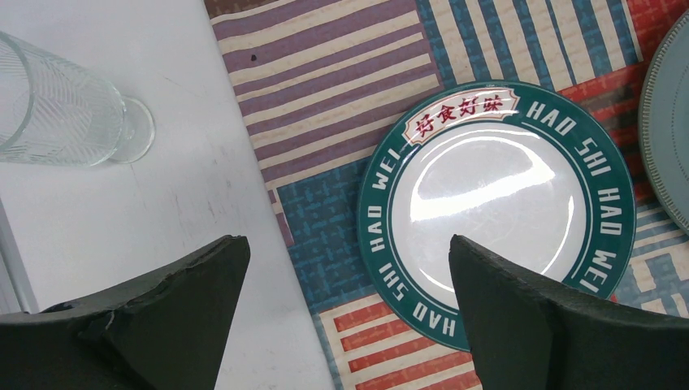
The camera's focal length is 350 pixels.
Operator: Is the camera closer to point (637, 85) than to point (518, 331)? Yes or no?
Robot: no
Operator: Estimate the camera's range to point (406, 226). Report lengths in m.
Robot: 0.273
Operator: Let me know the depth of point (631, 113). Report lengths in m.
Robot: 0.268
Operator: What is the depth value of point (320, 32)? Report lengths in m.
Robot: 0.279
